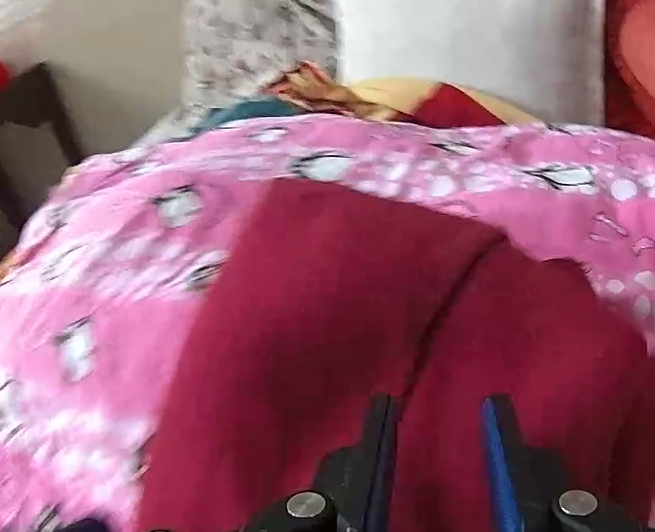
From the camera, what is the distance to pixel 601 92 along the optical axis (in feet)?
1.821

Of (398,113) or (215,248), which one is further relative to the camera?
(398,113)

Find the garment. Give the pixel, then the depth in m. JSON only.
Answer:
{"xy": [347, 318], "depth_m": 0.172}

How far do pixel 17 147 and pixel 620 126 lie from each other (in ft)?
7.467

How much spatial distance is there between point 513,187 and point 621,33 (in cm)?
45.0

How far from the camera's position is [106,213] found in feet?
1.347

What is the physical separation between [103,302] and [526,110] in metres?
0.507

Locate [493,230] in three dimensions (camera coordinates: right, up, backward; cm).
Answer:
(6.3, 1.4, -18.1)

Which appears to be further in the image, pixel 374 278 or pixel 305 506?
pixel 374 278

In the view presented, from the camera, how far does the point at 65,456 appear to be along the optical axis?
27.9 centimetres

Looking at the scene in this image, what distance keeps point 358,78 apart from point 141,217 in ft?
1.407

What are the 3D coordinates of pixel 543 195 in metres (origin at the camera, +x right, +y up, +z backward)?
(0.134, 0.045, -0.286)

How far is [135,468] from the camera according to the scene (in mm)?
251

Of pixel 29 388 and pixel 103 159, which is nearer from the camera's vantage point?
pixel 29 388

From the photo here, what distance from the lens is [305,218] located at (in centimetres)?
21.3

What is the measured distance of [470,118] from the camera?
0.534 metres

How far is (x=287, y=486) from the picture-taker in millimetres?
148

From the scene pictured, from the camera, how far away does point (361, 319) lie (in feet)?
0.560
